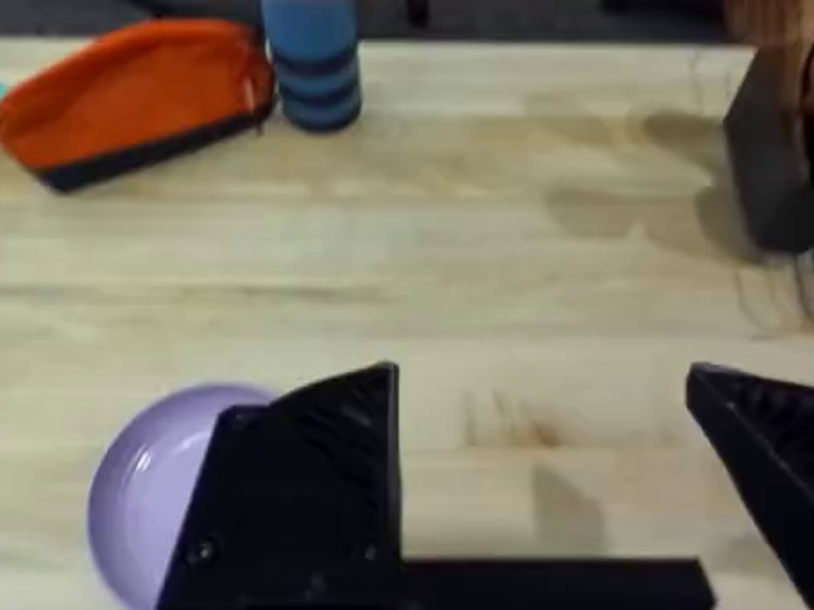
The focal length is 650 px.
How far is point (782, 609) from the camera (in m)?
0.464
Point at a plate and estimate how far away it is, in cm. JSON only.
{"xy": [156, 492], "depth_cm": 49.0}
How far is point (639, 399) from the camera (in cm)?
52.0
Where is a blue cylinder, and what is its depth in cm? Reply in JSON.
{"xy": [313, 65], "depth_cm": 53.5}
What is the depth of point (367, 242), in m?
0.572
